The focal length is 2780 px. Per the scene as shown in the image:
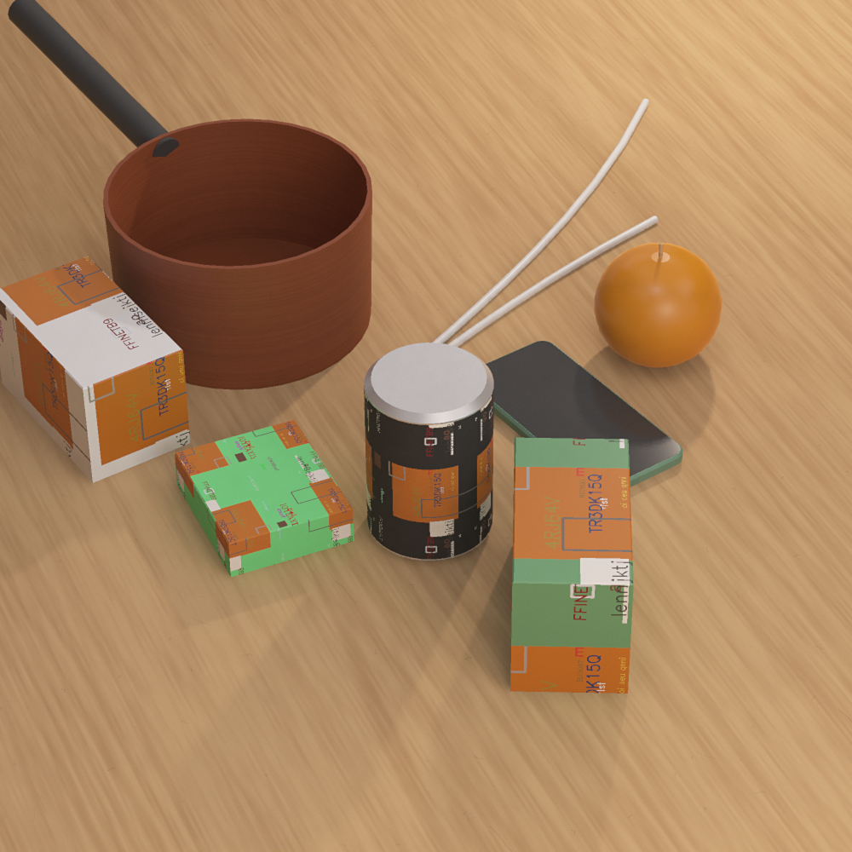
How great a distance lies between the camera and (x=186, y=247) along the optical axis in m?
1.865

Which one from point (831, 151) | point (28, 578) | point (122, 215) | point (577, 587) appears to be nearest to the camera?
point (577, 587)

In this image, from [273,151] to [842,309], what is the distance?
387 mm

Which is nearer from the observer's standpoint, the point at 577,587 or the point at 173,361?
the point at 577,587

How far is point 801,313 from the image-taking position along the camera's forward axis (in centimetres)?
181.1

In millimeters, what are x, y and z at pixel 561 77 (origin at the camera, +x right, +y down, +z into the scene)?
(100, -255, 2040)

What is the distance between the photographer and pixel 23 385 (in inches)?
67.85

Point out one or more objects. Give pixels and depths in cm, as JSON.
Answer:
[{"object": "can", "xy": [429, 451], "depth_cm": 156.6}, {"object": "box", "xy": [92, 369], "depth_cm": 164.9}]

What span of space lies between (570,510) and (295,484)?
18.9 centimetres

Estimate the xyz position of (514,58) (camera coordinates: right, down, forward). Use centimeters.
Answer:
(6.5, -27.3, 206.2)

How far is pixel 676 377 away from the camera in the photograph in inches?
69.24

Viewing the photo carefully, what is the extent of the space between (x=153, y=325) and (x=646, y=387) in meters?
0.313

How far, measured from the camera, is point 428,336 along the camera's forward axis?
5.884ft

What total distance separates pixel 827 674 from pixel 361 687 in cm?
25.9

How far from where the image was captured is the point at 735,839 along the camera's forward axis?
1.450 metres

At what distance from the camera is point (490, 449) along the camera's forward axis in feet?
5.239

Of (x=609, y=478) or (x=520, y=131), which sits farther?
(x=520, y=131)

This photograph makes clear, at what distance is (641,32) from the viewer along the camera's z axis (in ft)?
6.856
